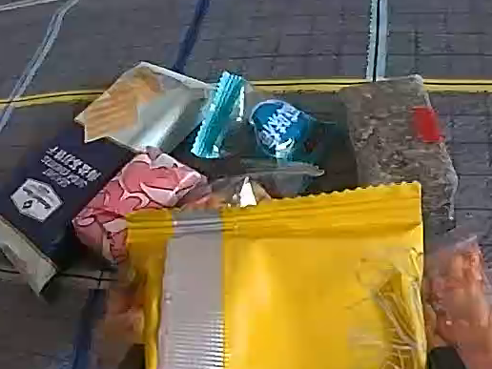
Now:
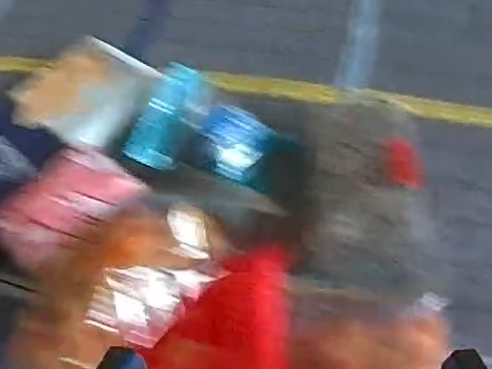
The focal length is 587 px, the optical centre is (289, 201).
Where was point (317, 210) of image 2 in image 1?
[358, 175]
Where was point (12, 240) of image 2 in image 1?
[97, 235]
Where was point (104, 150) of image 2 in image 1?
[167, 150]
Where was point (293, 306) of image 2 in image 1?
hidden
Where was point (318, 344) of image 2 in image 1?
hidden
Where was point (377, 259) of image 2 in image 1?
hidden
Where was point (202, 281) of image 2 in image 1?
hidden
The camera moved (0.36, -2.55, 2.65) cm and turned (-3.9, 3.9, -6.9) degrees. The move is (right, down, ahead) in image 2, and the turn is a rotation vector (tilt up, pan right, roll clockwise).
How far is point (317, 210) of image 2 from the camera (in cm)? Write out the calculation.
Match in image 1: (358, 175)
Lens distortion: small
Without the rotation = (358, 175) rotated by (3.9, -3.9, 6.9) degrees = (323, 141)
Disparity in y = 141 - 210 = -69 px
Pixels from centre = 141 - 201 = -60 px
Depth = (focal length * move down - pixels from centre * move ahead) / disparity = (587 * (-2.55) - (-60) * 2.65) / (-69) = (-1496.85 - (-159)) / (-69) = -1337.85 / (-69) = 19.4 cm
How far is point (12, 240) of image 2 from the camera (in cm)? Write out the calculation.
Match in image 1: (97, 235)
Lens distortion: too large to triangulate
Depth ≈ 18.6 cm
